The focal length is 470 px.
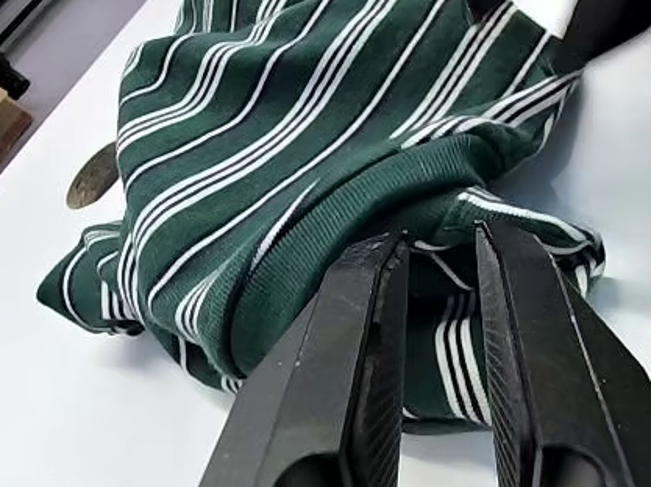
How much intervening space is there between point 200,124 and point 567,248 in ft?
0.61

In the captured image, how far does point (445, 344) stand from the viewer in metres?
0.12

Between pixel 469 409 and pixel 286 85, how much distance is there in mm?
160

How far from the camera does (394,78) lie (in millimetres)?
190

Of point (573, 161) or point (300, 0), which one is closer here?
point (573, 161)

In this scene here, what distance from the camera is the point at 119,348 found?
249 millimetres

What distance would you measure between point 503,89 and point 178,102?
167 millimetres

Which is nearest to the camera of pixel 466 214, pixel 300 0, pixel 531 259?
pixel 531 259

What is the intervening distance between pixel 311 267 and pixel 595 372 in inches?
3.20

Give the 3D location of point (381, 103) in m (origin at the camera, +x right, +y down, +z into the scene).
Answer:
(0.023, -0.058, 0.191)

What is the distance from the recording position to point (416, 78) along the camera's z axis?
186 millimetres

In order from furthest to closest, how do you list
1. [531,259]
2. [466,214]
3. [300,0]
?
[300,0] > [466,214] > [531,259]

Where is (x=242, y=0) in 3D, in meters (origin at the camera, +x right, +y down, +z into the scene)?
(-0.047, -0.141, 0.282)

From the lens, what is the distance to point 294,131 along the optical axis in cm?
20.7

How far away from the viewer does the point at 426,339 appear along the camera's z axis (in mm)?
124

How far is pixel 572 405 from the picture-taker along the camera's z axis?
0.172 ft

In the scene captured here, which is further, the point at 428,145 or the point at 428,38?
the point at 428,38

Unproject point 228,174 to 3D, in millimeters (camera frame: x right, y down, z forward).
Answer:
(-40, -30, 208)

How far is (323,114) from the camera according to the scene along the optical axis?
0.20 metres

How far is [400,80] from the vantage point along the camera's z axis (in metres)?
0.19

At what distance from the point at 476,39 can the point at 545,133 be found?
0.05 meters

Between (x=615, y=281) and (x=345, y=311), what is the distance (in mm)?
103

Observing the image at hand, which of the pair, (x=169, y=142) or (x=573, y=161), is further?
(x=169, y=142)
